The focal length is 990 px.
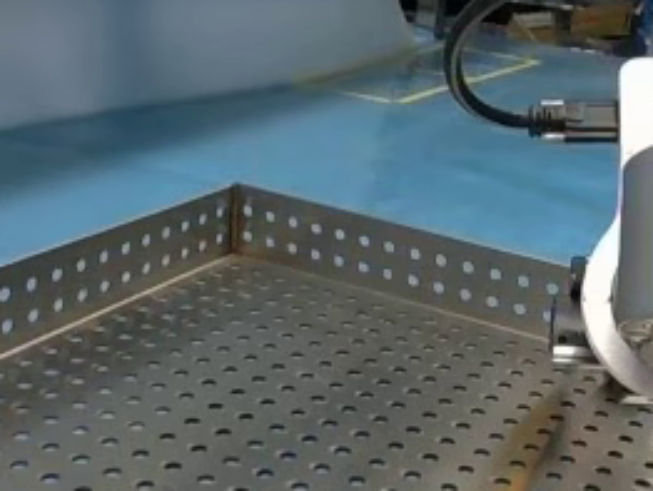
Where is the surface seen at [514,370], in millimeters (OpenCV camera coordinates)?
(83, 55, 427)

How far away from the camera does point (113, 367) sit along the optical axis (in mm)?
410

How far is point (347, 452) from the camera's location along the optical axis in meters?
0.36

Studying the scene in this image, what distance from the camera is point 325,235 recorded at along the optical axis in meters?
0.52

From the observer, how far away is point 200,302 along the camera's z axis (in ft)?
1.59

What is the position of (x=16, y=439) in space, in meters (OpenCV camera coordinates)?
(-0.111, 0.070, 0.355)

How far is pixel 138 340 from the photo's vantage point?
439 mm

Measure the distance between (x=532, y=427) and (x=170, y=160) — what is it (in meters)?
0.42

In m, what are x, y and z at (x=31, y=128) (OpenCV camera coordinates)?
(-0.221, -0.086, 0.782)

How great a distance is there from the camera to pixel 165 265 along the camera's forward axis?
0.50m

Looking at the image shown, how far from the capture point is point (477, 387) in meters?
0.41

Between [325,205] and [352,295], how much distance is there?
50mm

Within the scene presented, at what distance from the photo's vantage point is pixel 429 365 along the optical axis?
42.8 cm

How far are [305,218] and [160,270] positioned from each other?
80 mm

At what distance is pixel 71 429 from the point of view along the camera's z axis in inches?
14.22
